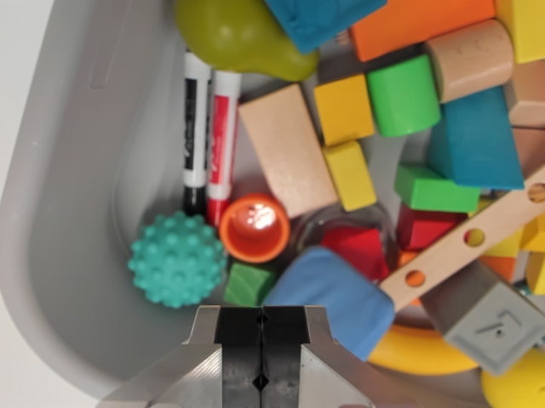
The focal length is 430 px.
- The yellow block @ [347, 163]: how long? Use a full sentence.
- The length of the yellow block @ [347, 163] is about 46 mm.
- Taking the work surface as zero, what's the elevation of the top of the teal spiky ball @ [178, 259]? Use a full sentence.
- Measured up from the work surface, the highest point of the teal spiky ball @ [178, 259] is at 63 mm.
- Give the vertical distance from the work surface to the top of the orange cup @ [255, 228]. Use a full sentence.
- Measured up from the work surface, the highest point of the orange cup @ [255, 228] is at 28 mm.
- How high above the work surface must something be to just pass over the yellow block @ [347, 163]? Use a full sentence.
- Measured up from the work surface, the highest point of the yellow block @ [347, 163] is at 31 mm.
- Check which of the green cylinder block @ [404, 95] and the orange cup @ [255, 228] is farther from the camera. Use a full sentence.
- Of the green cylinder block @ [404, 95] and the orange cup @ [255, 228], the one with the larger depth is the orange cup.
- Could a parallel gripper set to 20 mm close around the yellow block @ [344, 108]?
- No
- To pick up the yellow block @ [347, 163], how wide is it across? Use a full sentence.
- The real-world width of the yellow block @ [347, 163] is close to 24 mm.
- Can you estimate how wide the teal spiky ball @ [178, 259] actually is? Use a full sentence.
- The estimated width of the teal spiky ball @ [178, 259] is 66 mm.
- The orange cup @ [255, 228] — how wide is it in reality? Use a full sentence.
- To grasp the orange cup @ [255, 228], the gripper must open about 51 mm.
